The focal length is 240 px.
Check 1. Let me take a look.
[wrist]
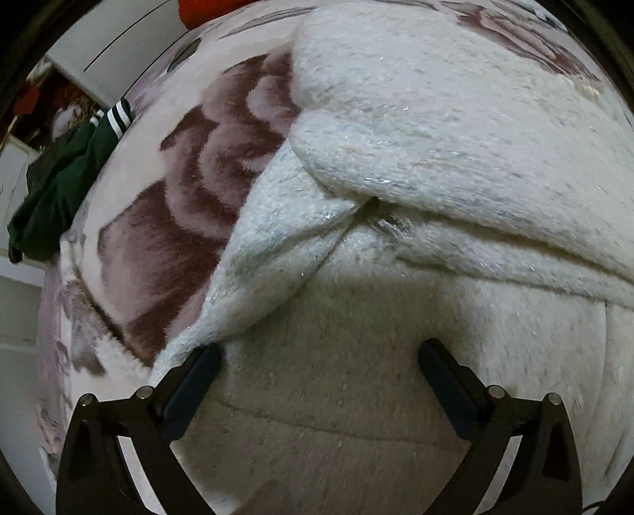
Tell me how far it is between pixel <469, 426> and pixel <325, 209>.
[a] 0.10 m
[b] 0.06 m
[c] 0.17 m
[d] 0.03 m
[a]
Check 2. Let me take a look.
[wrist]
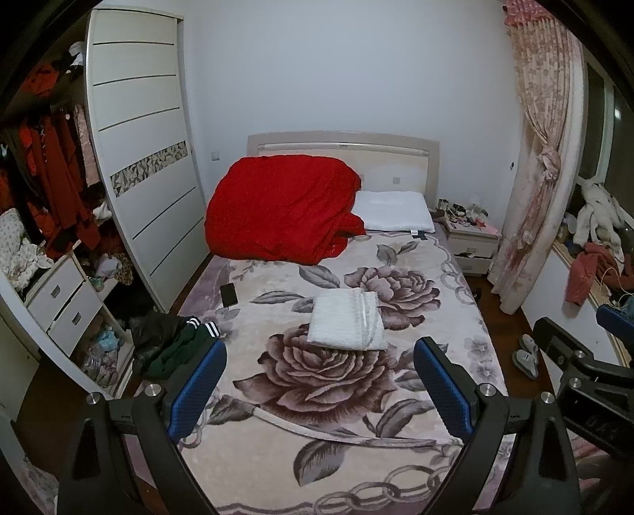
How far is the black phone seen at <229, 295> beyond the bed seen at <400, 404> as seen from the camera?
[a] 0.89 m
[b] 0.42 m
[b]
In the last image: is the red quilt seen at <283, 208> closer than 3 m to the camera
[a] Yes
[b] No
[a]
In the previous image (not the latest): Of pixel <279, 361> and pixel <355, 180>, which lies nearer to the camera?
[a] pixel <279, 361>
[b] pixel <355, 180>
[b]
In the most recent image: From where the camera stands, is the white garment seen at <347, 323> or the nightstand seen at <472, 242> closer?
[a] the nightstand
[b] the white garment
[b]
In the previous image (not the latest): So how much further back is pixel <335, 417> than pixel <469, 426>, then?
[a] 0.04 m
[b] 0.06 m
[a]
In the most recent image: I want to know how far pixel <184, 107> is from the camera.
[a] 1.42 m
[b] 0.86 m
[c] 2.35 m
[a]
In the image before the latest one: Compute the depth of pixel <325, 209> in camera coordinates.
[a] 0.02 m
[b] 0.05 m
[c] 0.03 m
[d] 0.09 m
[d]
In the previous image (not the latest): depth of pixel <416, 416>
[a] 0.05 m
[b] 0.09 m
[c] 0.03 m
[b]
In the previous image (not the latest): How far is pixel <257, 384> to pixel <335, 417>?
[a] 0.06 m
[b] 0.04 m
[b]
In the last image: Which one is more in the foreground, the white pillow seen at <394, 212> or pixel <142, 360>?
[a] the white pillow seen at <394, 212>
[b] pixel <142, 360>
[b]
